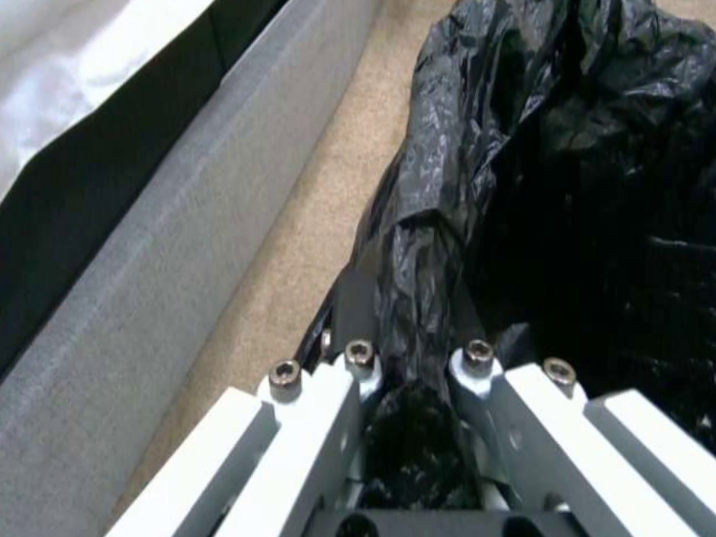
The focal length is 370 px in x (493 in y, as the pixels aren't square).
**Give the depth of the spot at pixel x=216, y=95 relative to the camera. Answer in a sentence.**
From where the picture was taken, the spot at pixel x=216, y=95 is about 429 mm away.

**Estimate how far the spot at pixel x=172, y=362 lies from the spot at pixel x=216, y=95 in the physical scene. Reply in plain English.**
Straight-line distance, the spot at pixel x=216, y=95 to the spot at pixel x=172, y=362: 233 mm.

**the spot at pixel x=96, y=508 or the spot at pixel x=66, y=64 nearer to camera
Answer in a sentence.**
Of the spot at pixel x=66, y=64 and the spot at pixel x=96, y=508, the one nearer the lens is the spot at pixel x=66, y=64.

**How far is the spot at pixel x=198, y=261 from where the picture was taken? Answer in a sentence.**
The camera sees the spot at pixel x=198, y=261 at a depth of 414 mm.

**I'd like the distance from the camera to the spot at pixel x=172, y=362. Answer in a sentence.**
Seen from the camera, the spot at pixel x=172, y=362 lies at a depth of 413 mm.

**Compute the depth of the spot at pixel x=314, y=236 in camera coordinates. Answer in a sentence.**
The spot at pixel x=314, y=236 is at a depth of 565 mm.

